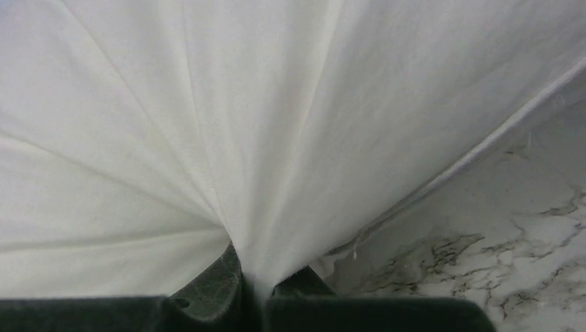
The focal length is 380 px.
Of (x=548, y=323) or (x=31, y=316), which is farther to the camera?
(x=548, y=323)

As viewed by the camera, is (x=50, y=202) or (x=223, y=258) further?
(x=50, y=202)

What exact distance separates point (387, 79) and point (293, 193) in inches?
1.83

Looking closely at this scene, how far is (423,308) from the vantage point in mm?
33

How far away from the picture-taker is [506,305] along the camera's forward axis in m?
0.271

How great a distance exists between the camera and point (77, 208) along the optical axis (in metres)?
0.148

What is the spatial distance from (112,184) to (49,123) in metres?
0.045

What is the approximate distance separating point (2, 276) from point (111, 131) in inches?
3.08

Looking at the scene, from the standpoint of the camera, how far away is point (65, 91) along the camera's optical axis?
0.160m

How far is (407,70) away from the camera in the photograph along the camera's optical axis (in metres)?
0.120

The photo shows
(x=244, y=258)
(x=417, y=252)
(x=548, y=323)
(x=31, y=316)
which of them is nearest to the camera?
(x=31, y=316)

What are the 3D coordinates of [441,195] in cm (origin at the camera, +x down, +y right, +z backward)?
(2.4, 11.9, -30.4)

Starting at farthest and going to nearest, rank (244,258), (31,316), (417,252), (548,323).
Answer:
(417,252) → (548,323) → (244,258) → (31,316)

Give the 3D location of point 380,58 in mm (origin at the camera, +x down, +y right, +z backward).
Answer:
(-34, 27, -121)

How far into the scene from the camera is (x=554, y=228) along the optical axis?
0.863 feet

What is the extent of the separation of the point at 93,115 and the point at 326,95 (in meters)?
0.098

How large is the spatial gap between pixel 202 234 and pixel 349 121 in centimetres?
7.0

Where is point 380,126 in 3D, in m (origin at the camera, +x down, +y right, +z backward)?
(-0.012, 0.027, -0.120)

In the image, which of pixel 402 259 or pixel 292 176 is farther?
pixel 402 259

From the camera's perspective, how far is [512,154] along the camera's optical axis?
0.283 meters

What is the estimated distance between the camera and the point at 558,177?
0.875 ft

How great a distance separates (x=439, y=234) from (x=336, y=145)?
21.8 centimetres

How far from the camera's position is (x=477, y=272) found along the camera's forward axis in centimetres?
28.3
